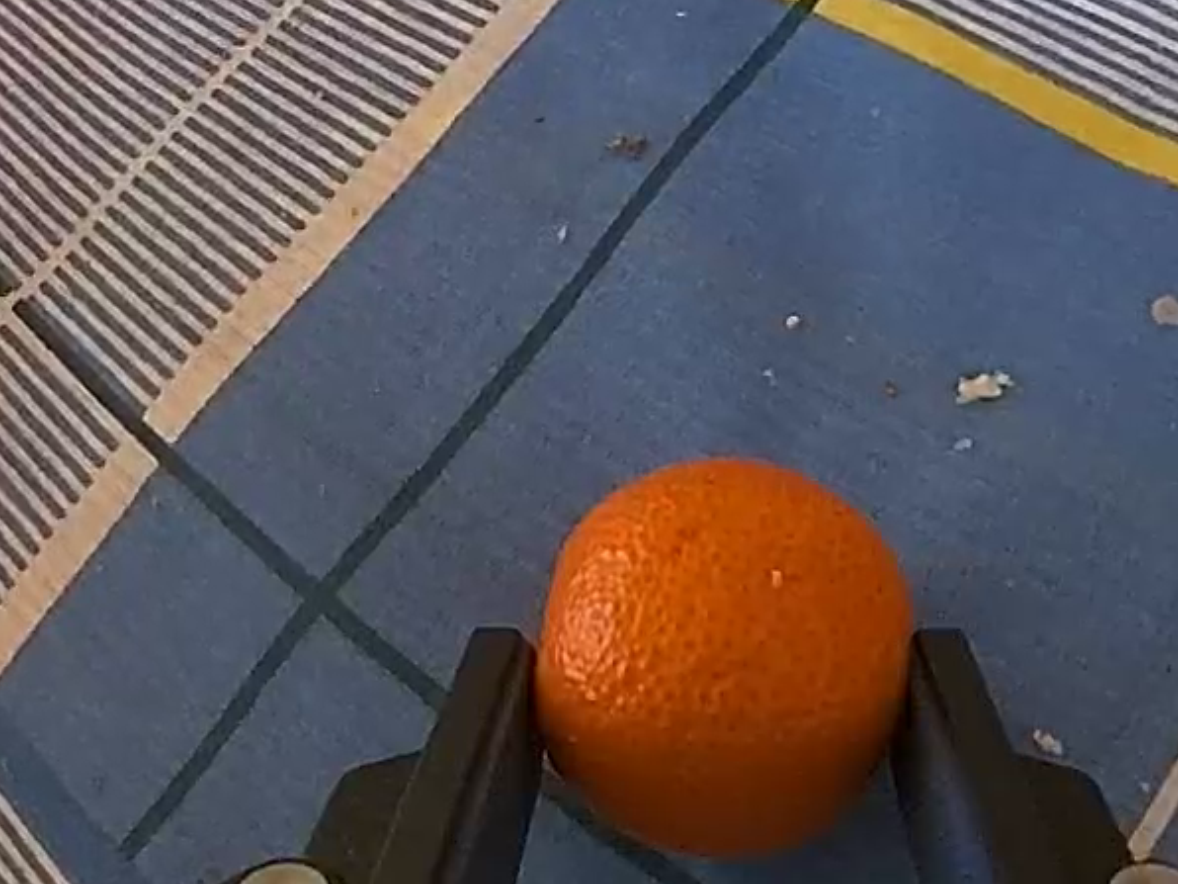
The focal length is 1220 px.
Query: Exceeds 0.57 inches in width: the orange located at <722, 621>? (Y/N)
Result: Y
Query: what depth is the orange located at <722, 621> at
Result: Roughly 4.1 inches.
